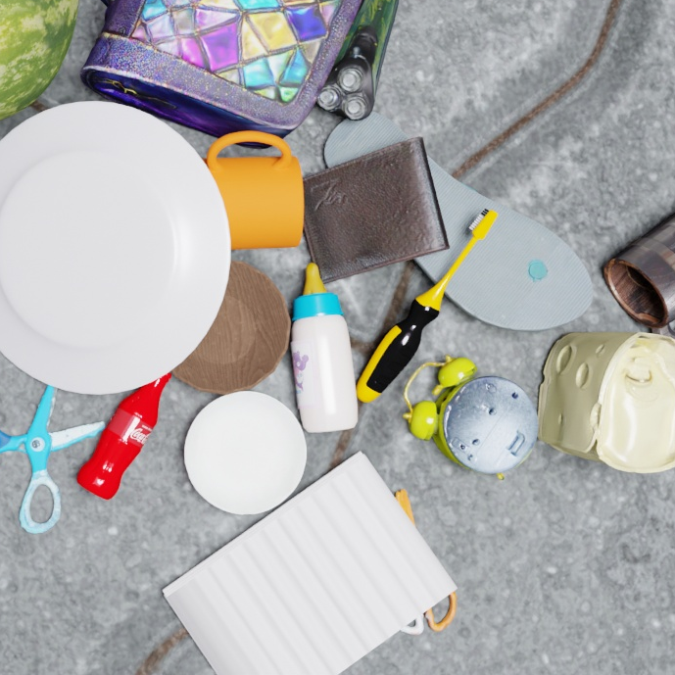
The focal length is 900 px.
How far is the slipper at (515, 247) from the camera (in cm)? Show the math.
Edge pixels: (324, 142), (578, 317)
Physical span across the line of sight ≈ 27.4 cm
Span in pixels = √((578 - 324)² + (317 - 142)²) = 308 px
Depth = focal length × physical span / span in pixels = 900 × 27.4 / 308 = 80.1 cm
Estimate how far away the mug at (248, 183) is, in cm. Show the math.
Edge pixels: (254, 130), (254, 249)
Physical span across the line of sight ≈ 9.9 cm
Span in pixels = 249 - 130 = 119 px
Depth = focal length × physical span / span in pixels = 900 × 9.9 / 119 = 74.9 cm
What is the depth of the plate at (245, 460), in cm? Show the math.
Edge pixels: (183, 452), (307, 452)
Physical span across the line of sight ≈ 10.7 cm
Span in pixels = 307 - 183 = 124 px
Depth = focal length × physical span / span in pixels = 900 × 10.7 / 124 = 77.7 cm
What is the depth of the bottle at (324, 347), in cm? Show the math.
Edge pixels: (311, 262), (331, 431)
Physical span across the line of sight ≈ 14.7 cm
Span in pixels = √((331 - 311)² + (431 - 262)²) = 170 px
Depth = focal length × physical span / span in pixels = 900 × 14.7 / 170 = 77.8 cm
